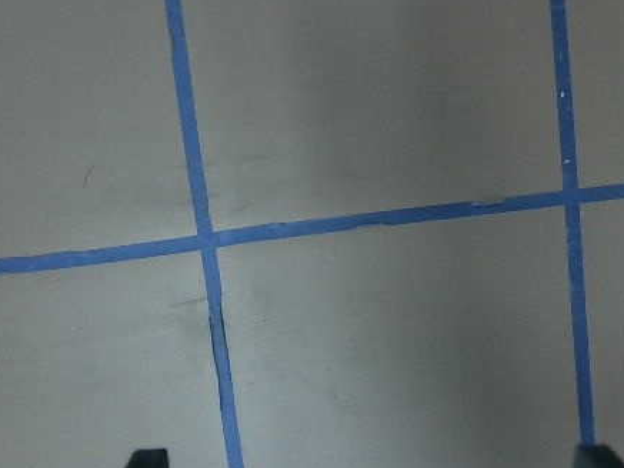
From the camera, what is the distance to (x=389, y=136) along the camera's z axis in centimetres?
42.5

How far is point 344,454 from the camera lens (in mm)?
453

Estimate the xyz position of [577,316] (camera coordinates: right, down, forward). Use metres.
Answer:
(0.178, 0.055, 0.442)

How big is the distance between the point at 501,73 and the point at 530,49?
2.4 centimetres

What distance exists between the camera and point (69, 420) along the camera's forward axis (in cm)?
44.7

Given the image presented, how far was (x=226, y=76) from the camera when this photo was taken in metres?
0.419

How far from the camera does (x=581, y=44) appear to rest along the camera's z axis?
419 millimetres

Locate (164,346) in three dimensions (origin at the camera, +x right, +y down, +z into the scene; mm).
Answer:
(-98, 74, 441)

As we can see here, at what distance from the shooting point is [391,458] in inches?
17.87

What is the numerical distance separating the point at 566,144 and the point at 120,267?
0.301 meters

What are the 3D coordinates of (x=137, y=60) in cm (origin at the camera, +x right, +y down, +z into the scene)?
(-11.0, -11.0, 41.7)

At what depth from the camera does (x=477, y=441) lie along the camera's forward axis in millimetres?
453

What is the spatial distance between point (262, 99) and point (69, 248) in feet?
0.521

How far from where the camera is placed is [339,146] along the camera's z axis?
16.75 inches

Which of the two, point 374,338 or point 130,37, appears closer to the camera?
point 130,37

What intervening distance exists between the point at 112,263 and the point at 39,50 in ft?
0.466

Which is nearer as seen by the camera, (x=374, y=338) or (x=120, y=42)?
(x=120, y=42)

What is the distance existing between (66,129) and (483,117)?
0.878 ft

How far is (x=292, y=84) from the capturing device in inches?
16.53

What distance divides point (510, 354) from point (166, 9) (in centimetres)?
31.8
